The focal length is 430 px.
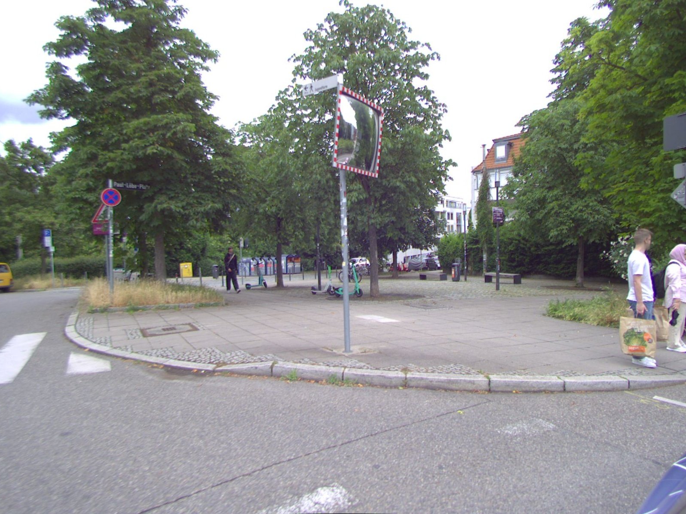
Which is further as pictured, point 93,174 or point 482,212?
point 482,212

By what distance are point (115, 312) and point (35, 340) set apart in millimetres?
2560

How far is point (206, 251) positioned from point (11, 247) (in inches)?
703

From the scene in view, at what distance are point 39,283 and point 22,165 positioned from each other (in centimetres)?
787

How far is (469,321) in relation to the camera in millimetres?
8275

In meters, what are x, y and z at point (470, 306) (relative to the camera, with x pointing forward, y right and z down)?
(10.74, 3.24, 1.19)

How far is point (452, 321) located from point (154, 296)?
23.9ft

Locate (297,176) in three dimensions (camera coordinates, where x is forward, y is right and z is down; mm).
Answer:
(12648, -1358, -2315)

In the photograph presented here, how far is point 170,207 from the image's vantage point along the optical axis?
32.9 feet

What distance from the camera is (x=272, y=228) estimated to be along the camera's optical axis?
21.0 meters

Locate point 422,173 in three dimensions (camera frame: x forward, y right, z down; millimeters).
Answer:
(12450, 2328, -2368)

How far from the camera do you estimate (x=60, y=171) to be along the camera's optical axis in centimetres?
1044

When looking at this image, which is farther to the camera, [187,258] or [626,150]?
[187,258]

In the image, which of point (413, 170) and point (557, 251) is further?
point (557, 251)

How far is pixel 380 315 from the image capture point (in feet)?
29.5

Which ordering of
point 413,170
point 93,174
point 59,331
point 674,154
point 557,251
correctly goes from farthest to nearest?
1. point 557,251
2. point 413,170
3. point 93,174
4. point 674,154
5. point 59,331

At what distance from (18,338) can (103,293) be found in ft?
10.4

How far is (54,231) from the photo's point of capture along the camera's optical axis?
28.7 metres

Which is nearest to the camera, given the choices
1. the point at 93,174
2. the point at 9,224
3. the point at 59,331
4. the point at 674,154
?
the point at 59,331

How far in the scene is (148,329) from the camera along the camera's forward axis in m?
7.67

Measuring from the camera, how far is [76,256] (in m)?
36.6

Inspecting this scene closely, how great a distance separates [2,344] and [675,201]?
40.6ft

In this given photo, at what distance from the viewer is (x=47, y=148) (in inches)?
580
